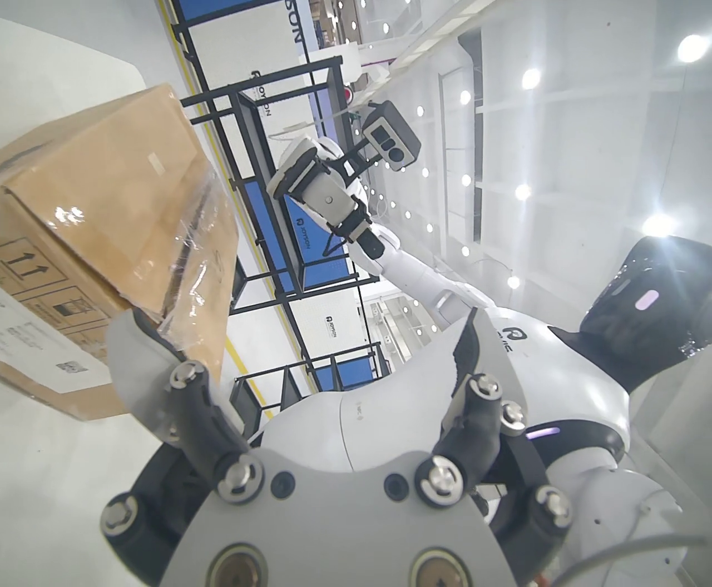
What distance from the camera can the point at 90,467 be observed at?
0.275 metres

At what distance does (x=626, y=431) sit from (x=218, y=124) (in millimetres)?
3346

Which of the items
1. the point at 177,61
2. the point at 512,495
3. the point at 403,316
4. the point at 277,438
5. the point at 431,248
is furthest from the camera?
the point at 431,248

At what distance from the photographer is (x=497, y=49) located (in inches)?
135.30

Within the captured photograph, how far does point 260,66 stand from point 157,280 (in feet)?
9.985

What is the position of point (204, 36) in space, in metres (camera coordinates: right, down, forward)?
(-1.213, -2.327, 2.193)

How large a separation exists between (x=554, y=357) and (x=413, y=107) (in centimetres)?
617.1

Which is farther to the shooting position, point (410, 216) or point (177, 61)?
point (410, 216)

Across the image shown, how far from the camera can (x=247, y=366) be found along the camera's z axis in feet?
7.195

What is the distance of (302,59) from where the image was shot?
2.356m

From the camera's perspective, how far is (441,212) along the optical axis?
5.271m

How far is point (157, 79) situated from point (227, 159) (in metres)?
1.016

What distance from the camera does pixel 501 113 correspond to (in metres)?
3.754

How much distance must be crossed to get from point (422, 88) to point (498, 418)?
247.16 inches

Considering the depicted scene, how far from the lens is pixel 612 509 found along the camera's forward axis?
259mm

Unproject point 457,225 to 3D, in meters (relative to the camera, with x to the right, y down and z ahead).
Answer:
(2.318, -1.427, 5.231)

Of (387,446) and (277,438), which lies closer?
(387,446)

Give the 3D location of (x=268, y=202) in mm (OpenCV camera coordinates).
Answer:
(-261, -348, 967)

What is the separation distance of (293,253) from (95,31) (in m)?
1.590

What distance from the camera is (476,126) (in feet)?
13.596

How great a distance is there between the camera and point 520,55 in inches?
126.67

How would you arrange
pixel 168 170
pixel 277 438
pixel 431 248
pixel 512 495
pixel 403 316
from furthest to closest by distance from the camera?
pixel 431 248
pixel 403 316
pixel 277 438
pixel 168 170
pixel 512 495

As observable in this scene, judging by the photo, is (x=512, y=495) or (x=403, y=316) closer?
(x=512, y=495)
